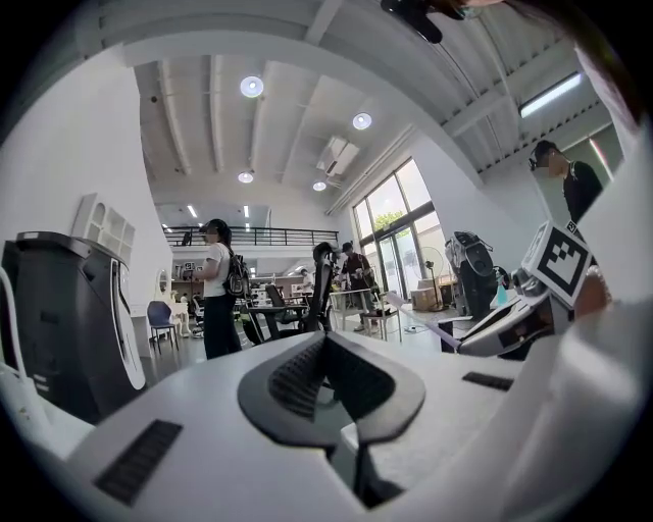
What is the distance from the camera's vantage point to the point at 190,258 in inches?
177.25

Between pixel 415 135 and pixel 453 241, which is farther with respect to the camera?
pixel 415 135

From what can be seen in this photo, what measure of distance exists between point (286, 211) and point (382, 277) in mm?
5028

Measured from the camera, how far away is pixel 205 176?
5200 mm

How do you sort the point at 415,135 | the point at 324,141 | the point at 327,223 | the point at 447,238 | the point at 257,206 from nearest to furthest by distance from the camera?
1. the point at 447,238
2. the point at 415,135
3. the point at 324,141
4. the point at 257,206
5. the point at 327,223

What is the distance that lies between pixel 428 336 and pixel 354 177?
19.864 ft

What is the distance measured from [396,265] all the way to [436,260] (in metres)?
1.603

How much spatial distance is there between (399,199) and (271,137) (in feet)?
16.575

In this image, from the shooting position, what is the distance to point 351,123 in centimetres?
430.2

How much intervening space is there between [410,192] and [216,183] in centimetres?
756.3

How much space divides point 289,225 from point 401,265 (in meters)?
4.891

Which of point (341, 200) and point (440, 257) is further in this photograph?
point (341, 200)

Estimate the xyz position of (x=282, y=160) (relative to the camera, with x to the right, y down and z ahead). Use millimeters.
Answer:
(-1788, -4058, 5616)

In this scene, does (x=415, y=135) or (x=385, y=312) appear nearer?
(x=385, y=312)

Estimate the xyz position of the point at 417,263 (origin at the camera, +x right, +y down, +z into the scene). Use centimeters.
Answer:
(286.7, 15.1, 438.0)

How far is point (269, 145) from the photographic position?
189.86 inches

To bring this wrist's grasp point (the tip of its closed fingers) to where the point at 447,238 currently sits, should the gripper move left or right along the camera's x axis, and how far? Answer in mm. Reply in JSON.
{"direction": "right", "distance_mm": 2973}

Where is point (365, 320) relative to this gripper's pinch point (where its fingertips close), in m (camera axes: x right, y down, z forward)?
(0.667, 0.990, 2.333)

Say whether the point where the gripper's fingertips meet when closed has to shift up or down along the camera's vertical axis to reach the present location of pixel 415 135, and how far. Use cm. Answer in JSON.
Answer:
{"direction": "up", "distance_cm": 387.0}

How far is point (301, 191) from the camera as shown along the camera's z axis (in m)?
7.202

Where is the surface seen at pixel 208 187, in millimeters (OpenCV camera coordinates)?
(-4939, -3039, 5265)

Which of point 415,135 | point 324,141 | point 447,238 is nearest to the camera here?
point 447,238

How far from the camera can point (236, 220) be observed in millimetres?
6685

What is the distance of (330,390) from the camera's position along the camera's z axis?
971 mm

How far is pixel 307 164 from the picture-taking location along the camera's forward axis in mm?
5946

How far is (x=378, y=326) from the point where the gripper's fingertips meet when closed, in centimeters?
279.3

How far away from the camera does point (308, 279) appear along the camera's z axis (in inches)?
199.67
